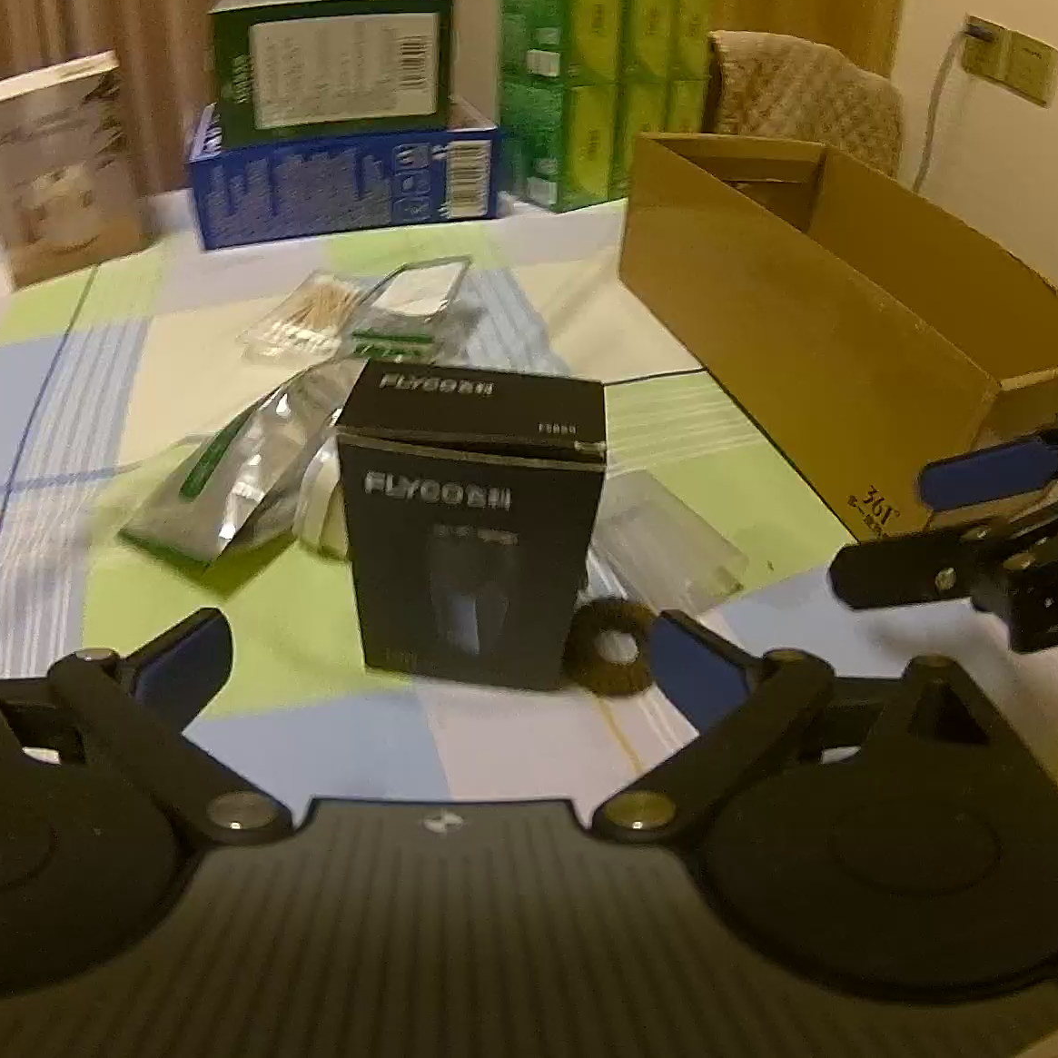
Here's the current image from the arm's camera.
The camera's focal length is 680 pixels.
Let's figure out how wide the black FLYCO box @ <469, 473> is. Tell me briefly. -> About 7.7 centimeters across.
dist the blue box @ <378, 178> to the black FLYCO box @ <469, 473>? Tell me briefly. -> Estimated: 45.3 centimeters.
